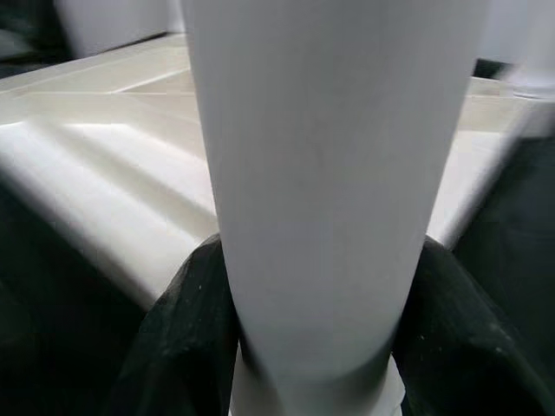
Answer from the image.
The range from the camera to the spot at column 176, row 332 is 6 centimeters.
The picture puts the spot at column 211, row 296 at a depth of 6 centimeters.
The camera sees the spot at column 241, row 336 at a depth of 7 centimeters.
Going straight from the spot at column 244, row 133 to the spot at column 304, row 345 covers 4 centimeters.
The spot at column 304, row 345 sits 6 centimeters from the camera.
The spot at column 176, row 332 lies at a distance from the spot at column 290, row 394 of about 3 centimeters.
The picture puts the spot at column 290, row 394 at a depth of 7 centimeters.
